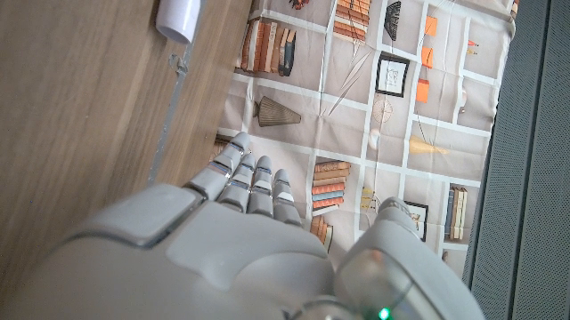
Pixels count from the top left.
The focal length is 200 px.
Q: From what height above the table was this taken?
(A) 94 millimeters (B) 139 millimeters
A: B
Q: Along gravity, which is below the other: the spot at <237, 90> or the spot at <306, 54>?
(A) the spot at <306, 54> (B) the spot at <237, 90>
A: B
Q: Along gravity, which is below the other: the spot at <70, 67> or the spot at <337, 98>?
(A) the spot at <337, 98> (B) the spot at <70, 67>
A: B
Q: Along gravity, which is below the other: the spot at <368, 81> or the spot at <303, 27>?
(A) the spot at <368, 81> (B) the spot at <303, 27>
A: B
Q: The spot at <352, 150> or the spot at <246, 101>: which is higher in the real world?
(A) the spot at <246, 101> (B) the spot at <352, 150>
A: B
